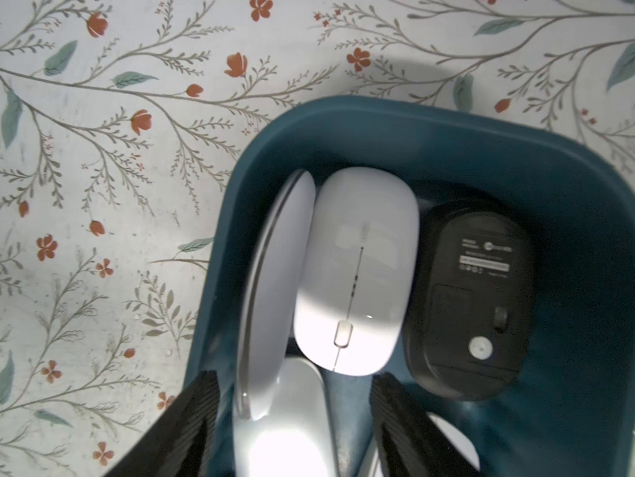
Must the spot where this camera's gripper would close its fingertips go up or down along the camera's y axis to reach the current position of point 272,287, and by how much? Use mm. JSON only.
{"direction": "up", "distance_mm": 30}

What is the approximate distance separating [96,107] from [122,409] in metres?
0.189

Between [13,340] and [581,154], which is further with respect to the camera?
[13,340]

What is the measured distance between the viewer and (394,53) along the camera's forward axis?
169 mm

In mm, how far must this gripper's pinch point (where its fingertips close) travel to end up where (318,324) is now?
48

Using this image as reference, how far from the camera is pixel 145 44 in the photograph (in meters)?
0.169

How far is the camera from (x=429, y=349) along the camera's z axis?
0.136 m

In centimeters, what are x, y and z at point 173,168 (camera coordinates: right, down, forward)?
(-9.5, -4.3, 16.9)

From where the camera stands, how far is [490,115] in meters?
0.169

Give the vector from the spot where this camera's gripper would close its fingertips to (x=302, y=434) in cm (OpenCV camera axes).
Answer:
(-0.2, 4.7, 4.7)

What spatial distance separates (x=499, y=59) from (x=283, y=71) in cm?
13.2

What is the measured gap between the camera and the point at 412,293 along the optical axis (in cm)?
13.9

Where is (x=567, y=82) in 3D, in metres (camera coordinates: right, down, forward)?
(0.148, -0.087, 0.169)

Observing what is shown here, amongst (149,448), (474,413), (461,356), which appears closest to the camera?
(149,448)

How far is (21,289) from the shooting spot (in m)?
0.168

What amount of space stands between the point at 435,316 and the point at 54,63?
11.14 inches

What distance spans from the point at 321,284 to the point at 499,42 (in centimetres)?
17.4

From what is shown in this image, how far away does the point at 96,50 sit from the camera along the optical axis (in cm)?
16.9

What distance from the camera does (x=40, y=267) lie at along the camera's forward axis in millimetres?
169

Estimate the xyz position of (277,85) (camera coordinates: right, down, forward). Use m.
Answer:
(-0.026, -0.092, 0.169)

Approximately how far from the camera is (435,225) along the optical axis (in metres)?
0.139

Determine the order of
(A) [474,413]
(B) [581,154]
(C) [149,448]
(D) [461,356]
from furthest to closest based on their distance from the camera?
(A) [474,413] > (D) [461,356] > (B) [581,154] > (C) [149,448]

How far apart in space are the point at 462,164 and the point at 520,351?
0.283 feet

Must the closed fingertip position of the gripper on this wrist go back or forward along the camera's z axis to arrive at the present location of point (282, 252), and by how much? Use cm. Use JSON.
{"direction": "forward", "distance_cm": 1.9}

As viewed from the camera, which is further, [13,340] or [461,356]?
[13,340]

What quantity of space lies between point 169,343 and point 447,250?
0.571ft
